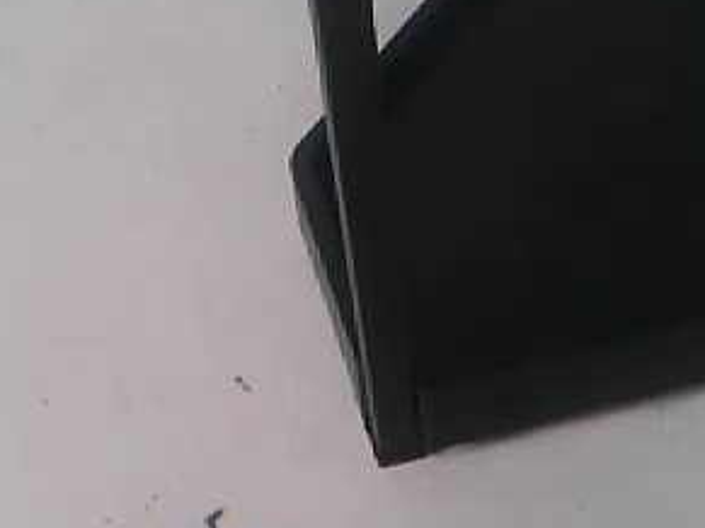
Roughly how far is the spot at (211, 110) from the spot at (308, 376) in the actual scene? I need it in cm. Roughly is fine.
The direct distance between the spot at (211, 110) and the spot at (308, 376) works out to 13cm.

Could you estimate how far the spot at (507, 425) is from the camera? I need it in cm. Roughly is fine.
Relative to the camera, the spot at (507, 425) sits at a depth of 25cm.

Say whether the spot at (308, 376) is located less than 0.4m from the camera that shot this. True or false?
true

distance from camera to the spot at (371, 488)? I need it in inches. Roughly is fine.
The estimated depth of the spot at (371, 488) from the camera is 10in.

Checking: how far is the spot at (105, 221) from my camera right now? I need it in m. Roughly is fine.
The spot at (105, 221) is at a depth of 0.33m.

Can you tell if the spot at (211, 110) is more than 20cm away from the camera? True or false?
true

